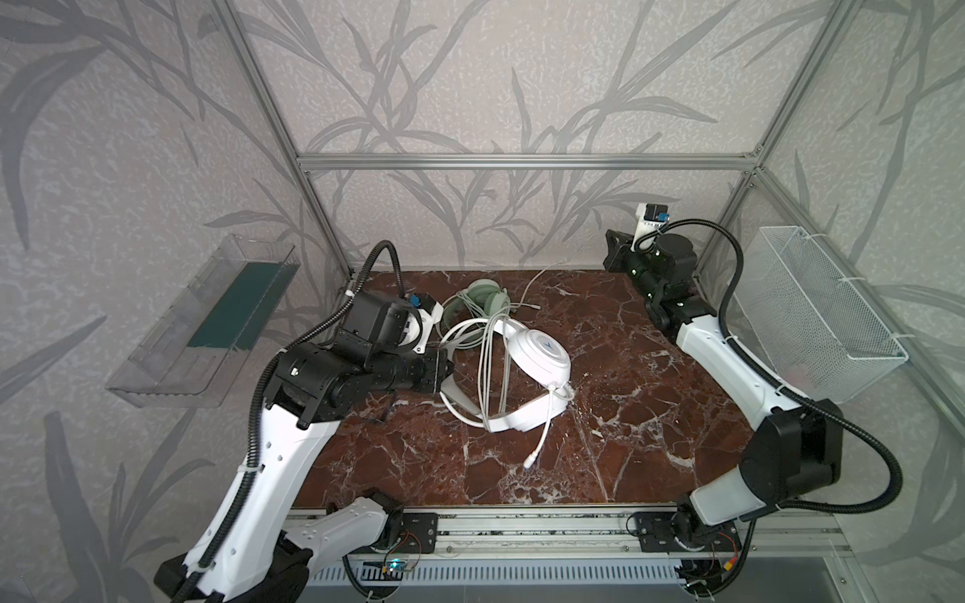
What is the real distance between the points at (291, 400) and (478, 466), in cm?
54.7
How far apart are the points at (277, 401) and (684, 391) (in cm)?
91.5
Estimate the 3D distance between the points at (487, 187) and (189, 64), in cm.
65.2
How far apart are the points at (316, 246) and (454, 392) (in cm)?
76.4
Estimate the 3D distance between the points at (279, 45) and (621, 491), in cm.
119.8
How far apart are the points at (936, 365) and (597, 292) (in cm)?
72.9
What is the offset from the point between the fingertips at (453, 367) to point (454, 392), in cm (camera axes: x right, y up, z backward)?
0.7, -3.4, 3.5
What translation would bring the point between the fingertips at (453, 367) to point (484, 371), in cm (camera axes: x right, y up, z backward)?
5.8, 0.9, 8.3
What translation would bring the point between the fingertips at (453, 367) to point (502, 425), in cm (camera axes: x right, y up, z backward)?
8.5, -6.8, 9.3
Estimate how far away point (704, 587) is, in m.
0.713
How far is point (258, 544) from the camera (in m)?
0.361
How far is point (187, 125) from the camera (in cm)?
66.2
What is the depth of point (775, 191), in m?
0.903
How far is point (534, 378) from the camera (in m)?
0.484
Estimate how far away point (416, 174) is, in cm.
101.2
